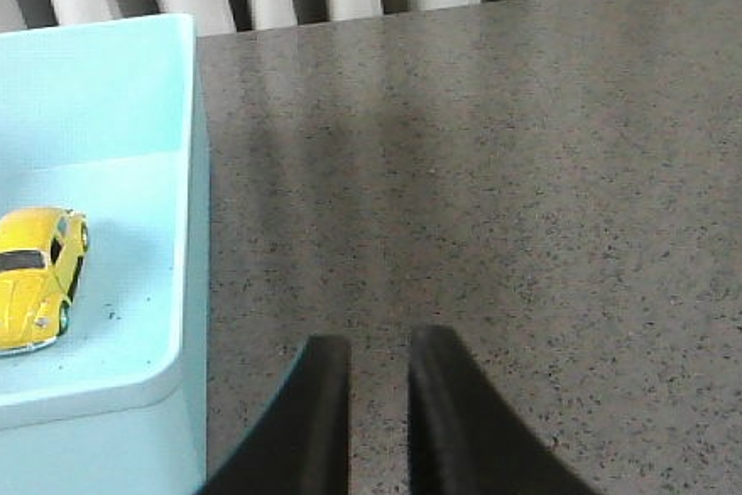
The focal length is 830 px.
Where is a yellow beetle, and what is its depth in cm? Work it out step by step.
Position in the image: (36, 245)
Edges: (8, 353), (45, 209)
Span in pixels = √((45 − 8)² + (353 − 209)²) = 149 px
Physical span ≈ 8.4 cm
Distance = focal length × physical span / span in pixels = 830 × 8.4 / 149 = 46.8 cm
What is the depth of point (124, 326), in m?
0.448
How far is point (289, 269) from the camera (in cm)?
47.9
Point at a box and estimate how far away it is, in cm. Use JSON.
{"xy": [66, 446], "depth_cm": 29.6}
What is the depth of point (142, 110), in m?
0.574
